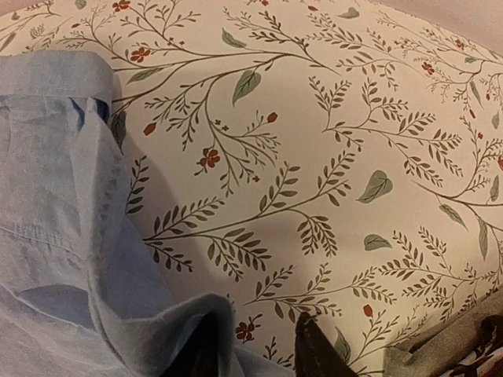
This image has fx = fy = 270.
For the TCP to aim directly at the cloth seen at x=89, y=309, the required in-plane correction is 4 inches to the left and 1 inch down.
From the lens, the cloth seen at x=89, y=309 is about 5 inches away.
